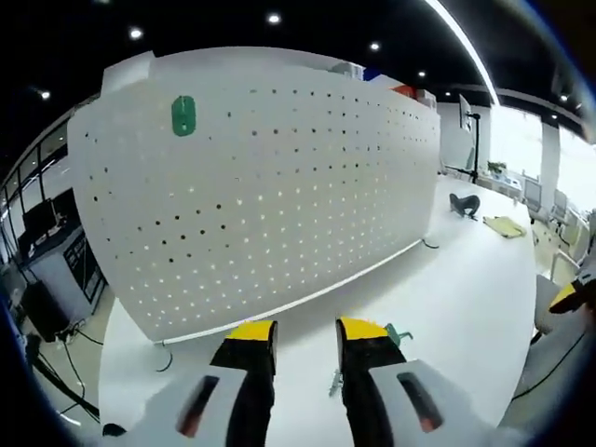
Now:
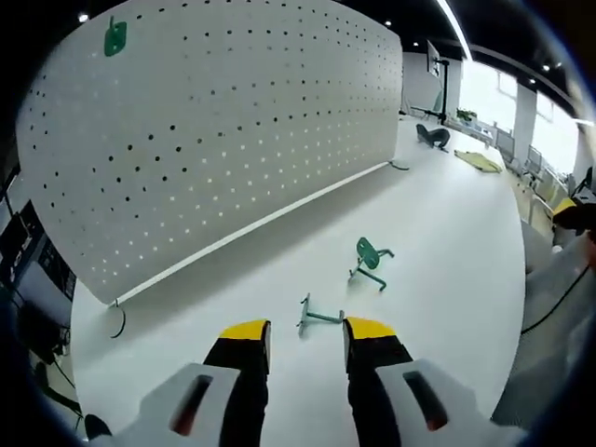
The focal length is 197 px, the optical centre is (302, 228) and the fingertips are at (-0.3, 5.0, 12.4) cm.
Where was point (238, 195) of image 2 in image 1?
[275, 270]
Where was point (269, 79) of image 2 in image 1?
[313, 164]
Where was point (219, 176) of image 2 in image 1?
[259, 253]
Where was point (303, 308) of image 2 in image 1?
[335, 376]
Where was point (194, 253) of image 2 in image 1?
[239, 320]
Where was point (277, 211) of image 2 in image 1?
[312, 294]
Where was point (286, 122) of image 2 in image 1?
[325, 205]
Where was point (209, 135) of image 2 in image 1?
[252, 215]
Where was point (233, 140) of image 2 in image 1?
[274, 221]
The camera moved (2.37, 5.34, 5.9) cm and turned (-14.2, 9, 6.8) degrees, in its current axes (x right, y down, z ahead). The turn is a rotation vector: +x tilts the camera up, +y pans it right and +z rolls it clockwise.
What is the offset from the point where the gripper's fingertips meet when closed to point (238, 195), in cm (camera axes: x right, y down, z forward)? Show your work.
Match in image 1: (275, 270)
Lens distortion: too large to triangulate
Depth by eye: about 25.5 cm
Right of the camera: about -8.7 cm
Down from the camera: about -4.5 cm
Offset = (right, down, depth) - fingertips = (-8.7, -4.5, 25.5) - (-0.3, 5.0, 12.4) = (-8.4, -9.5, 13.1) cm
If I closed now, would that point be between the fingertips? no
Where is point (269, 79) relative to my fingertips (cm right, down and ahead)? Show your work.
Match in image 1: (313, 164)
Lens distortion: too large to triangulate
Depth by eye: about 19.1 cm
Right of the camera: about -4.1 cm
Down from the camera: about -18.4 cm
Offset = (right, down, depth) - fingertips = (-4.1, -18.4, 19.1) - (-0.3, 5.0, 12.4) = (-3.8, -23.4, 6.7) cm
If I closed now, would that point be between the fingertips? no
